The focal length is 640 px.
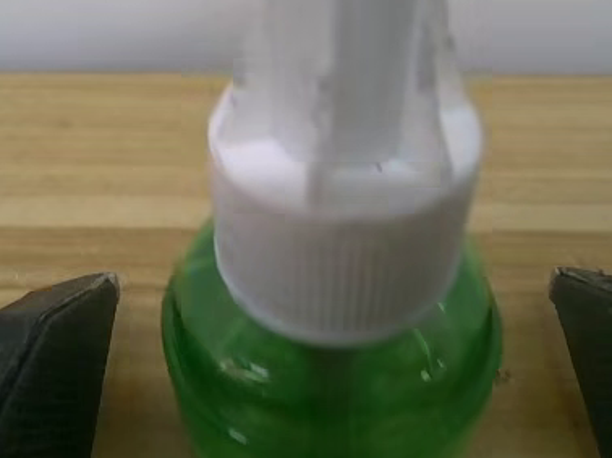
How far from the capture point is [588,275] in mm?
92

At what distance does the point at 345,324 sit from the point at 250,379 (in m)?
0.01

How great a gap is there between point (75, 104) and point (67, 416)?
9.3 centimetres

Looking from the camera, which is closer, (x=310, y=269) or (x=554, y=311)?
(x=310, y=269)

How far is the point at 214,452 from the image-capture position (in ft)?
0.25

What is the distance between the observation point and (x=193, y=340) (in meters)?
0.07

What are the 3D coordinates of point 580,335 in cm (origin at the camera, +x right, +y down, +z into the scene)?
(3.8, 1.5, 8.9)

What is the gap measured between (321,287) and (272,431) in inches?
0.75

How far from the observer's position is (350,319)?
6.3cm

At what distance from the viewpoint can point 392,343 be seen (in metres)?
0.07

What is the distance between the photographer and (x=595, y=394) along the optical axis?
8.6 centimetres

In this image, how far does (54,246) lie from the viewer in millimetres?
116

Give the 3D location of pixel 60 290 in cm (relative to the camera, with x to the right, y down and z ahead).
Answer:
(-3.2, 0.8, 8.3)

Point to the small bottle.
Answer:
(331, 384)

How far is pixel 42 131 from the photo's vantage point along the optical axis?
141 mm

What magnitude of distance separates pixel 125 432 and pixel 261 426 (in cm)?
3.1

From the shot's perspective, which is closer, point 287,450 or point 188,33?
point 287,450

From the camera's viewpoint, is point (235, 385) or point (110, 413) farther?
point (110, 413)
